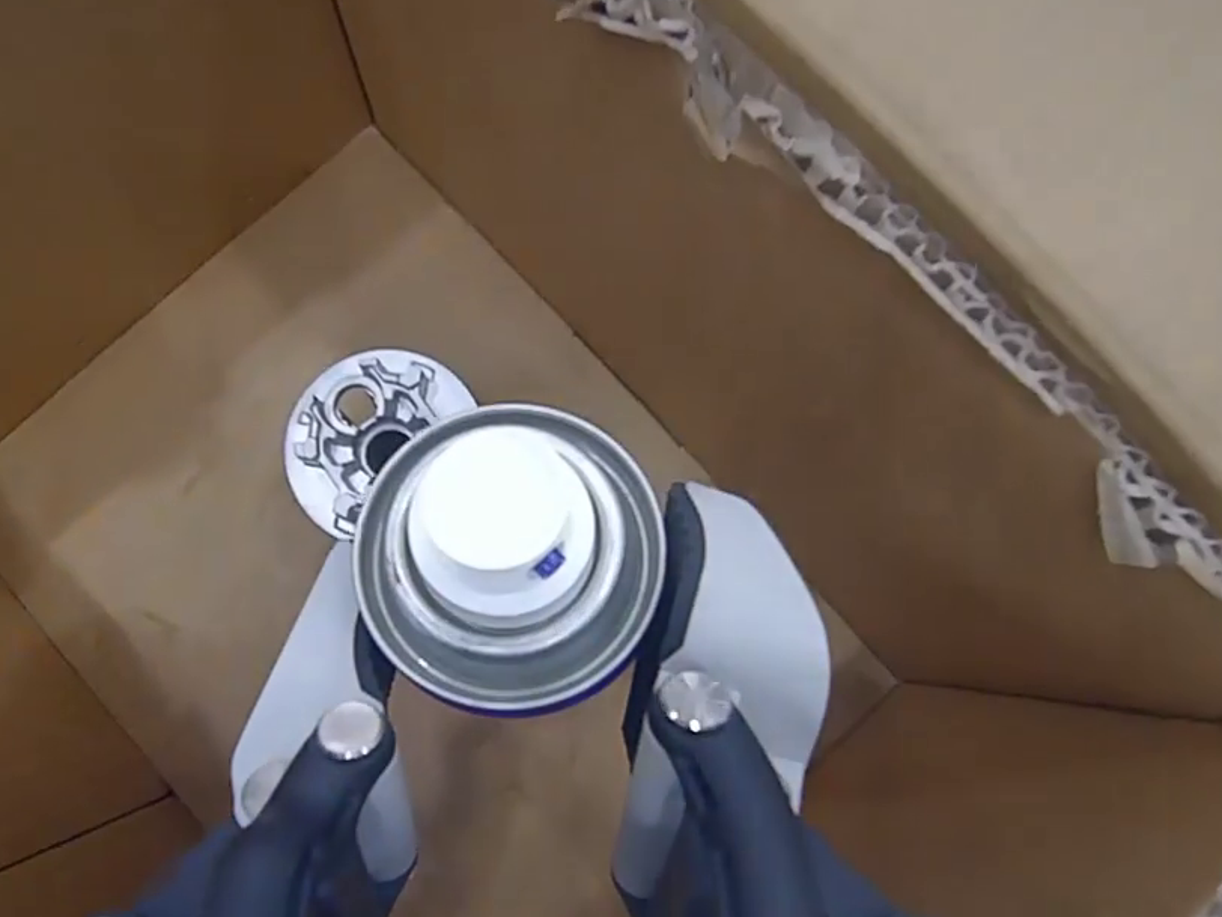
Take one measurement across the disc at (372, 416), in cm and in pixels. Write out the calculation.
Physical size ≈ 5.6 cm
Endpoints: (295, 499), (428, 357)
Size in the image = √((428 - 295)² + (499 - 357)²) = 195 px
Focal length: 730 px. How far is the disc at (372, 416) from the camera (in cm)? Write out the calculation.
Distance from the camera = focal length × physical size / size in the image = 730 × 5.6 / 195 = 21.0 cm
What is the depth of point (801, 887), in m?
0.07
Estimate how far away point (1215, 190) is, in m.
0.11
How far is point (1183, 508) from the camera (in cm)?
11.2
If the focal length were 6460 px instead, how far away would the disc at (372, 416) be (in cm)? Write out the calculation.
Distance from the camera = focal length × physical size / size in the image = 6460 × 5.6 / 195 = 185.5 cm
